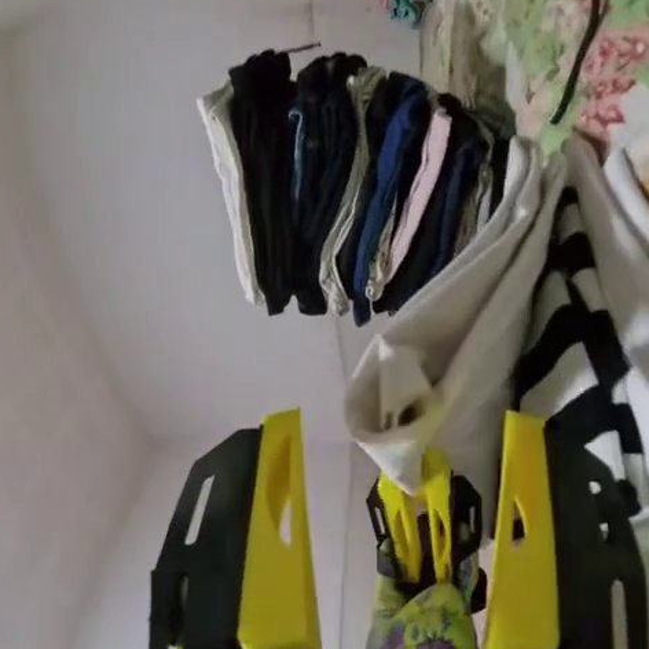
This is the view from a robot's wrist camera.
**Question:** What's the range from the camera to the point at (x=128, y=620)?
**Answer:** 150 centimetres

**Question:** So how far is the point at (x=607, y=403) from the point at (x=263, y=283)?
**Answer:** 46 centimetres

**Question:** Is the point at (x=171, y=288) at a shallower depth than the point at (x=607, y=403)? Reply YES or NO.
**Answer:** NO

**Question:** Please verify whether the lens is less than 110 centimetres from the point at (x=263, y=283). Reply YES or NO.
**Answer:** YES

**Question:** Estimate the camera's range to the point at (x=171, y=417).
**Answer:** 239 centimetres

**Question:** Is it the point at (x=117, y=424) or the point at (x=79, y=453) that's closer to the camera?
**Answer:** The point at (x=79, y=453)

